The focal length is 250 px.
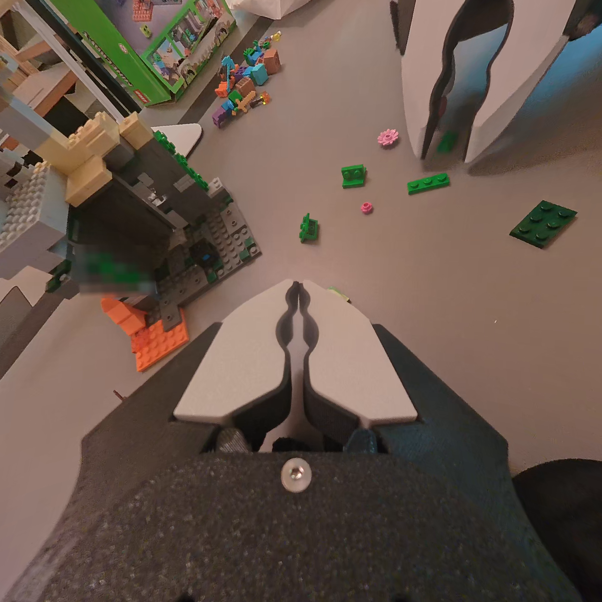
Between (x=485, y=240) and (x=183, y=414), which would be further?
(x=485, y=240)

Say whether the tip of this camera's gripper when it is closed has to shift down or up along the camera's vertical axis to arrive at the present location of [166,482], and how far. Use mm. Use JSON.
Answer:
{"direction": "down", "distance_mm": 43}

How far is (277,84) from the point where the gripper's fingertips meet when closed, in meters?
0.291

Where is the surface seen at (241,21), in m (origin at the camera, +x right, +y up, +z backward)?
(-0.100, 0.472, -0.427)

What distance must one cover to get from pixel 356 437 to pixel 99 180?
205mm

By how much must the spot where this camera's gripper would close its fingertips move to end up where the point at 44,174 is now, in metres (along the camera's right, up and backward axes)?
(-0.162, 0.072, -0.018)

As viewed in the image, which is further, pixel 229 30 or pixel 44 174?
pixel 229 30

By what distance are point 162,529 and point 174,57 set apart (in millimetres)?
541

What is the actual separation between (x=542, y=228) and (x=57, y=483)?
0.353 meters

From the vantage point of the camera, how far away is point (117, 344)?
0.222 metres

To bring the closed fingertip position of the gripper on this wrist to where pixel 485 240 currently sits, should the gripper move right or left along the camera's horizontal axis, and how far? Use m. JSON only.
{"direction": "right", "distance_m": 0.104}

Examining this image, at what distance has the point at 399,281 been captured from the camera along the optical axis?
15.0cm

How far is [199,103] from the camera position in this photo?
358 mm

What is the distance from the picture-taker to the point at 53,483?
186 millimetres

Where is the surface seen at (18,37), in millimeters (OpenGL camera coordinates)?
(-1633, 1519, -1458)

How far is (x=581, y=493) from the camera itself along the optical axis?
0.083 metres

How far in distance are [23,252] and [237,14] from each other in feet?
1.858

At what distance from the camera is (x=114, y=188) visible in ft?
0.635

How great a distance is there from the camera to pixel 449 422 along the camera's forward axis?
6.3 centimetres

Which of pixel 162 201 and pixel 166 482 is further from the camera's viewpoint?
pixel 162 201

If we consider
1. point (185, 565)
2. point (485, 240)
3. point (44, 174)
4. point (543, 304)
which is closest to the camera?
point (185, 565)

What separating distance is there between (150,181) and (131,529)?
228 millimetres

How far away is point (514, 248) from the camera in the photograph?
5.29 inches

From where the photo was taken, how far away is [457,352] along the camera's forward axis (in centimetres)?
12.5

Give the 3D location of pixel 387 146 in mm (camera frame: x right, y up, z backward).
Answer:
(67, 119, -195)

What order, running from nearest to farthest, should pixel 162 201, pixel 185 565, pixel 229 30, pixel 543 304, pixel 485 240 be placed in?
pixel 185 565 < pixel 543 304 < pixel 485 240 < pixel 162 201 < pixel 229 30

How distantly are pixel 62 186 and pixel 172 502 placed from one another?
0.700ft
